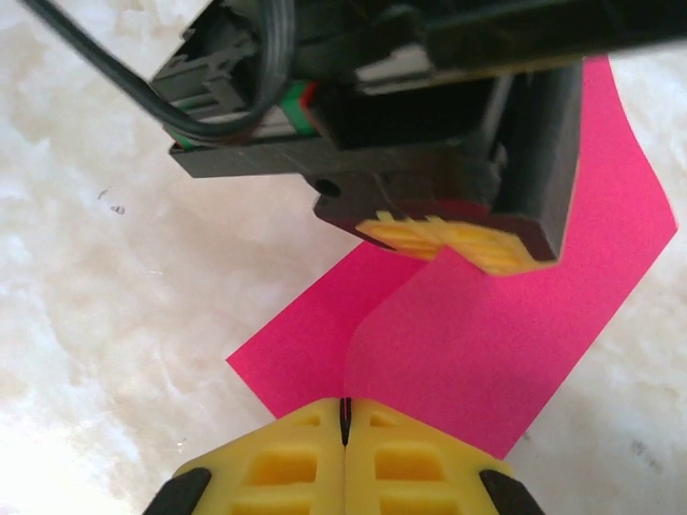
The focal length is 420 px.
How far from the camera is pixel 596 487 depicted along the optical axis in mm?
159

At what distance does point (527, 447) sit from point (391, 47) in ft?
0.522

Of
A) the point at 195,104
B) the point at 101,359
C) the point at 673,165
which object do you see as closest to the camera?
the point at 195,104

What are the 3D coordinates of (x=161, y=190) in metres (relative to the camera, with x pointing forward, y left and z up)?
(0.175, 0.076, 0.030)

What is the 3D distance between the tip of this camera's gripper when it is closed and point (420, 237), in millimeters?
45

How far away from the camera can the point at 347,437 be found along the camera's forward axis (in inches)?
2.88

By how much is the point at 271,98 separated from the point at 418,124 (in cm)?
2.4

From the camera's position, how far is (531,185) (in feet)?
0.237

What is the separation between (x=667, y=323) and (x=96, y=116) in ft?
0.874

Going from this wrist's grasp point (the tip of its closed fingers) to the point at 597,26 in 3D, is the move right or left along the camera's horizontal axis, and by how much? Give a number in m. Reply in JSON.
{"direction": "right", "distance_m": 0.024}

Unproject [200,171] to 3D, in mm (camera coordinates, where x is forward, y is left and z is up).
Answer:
(96, 33, 21)

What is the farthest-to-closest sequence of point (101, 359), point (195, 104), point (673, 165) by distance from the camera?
point (673, 165) → point (101, 359) → point (195, 104)

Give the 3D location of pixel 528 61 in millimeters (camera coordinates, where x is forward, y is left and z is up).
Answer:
(46, -20, 22)

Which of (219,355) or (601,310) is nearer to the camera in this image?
(219,355)

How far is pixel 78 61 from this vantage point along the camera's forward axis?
0.623ft

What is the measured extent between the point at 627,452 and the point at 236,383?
6.07 inches

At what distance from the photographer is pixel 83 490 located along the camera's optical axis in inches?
5.46

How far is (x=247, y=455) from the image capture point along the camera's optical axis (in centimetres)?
6.8

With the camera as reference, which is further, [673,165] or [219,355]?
[673,165]

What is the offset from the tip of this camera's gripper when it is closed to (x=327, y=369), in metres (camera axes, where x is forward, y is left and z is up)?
(0.067, 0.007, -0.005)

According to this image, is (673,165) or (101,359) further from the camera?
(673,165)

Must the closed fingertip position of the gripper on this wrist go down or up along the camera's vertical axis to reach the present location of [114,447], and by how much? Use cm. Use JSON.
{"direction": "down", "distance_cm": 2.9}

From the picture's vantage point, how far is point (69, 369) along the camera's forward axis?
0.492ft

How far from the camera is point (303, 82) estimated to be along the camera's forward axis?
6.5 centimetres

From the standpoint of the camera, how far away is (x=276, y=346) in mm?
161

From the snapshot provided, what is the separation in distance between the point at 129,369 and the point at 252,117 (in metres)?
0.121

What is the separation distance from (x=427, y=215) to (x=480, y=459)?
1.67 inches
